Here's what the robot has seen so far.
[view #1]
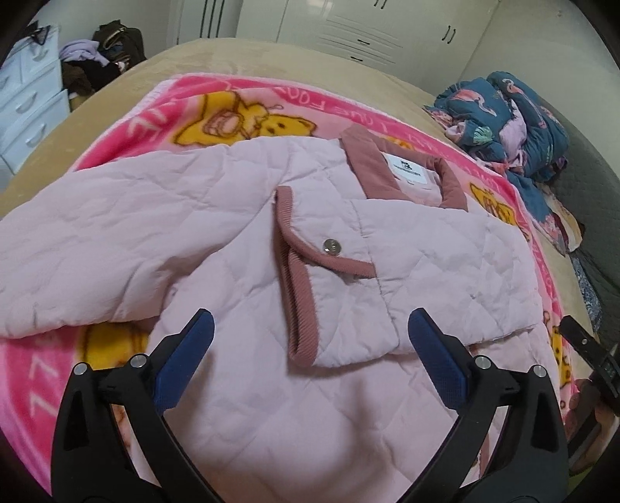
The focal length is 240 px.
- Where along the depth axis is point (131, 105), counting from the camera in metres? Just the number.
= 0.32
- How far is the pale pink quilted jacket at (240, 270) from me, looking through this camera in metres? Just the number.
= 0.17
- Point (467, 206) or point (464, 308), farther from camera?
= point (467, 206)
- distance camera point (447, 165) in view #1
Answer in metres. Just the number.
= 0.37
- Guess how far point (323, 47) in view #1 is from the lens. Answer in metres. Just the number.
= 1.68
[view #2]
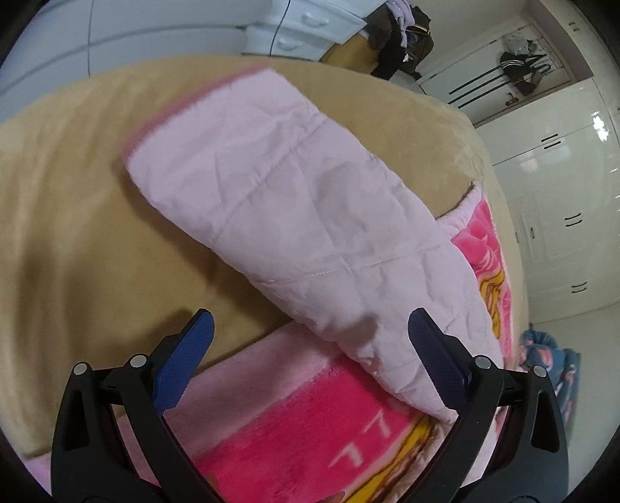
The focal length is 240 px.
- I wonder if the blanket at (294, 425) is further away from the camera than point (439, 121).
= no
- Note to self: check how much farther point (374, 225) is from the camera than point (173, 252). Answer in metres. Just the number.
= 0.04
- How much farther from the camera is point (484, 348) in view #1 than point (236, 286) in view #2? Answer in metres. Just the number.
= 0.06
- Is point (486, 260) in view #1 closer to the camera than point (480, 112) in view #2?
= yes
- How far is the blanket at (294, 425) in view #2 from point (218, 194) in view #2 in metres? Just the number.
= 0.15
